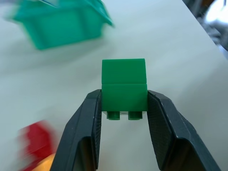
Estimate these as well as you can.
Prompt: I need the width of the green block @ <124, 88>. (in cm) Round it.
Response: My estimate is 3 centimeters.

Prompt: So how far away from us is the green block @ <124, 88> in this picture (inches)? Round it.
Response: About 4 inches.

